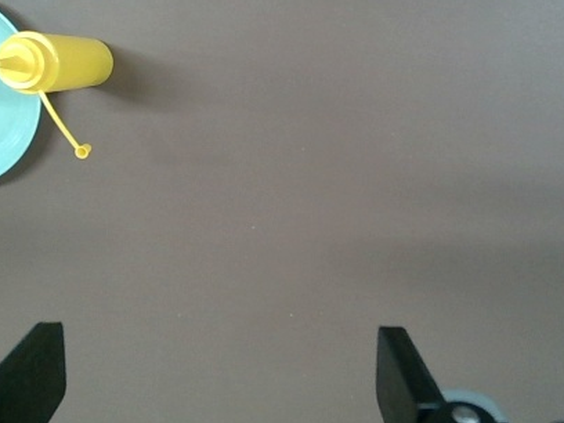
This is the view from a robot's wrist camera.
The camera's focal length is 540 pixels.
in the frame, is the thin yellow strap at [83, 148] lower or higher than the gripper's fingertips Higher.
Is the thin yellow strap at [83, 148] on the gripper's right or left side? Left.
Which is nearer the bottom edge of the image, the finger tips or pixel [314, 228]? The finger tips.
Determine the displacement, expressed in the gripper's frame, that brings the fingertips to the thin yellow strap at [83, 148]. Left: 12.6 cm, up: 2.6 cm and forward: 26.1 cm.
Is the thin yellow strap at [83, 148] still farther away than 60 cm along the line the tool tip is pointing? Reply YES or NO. NO.
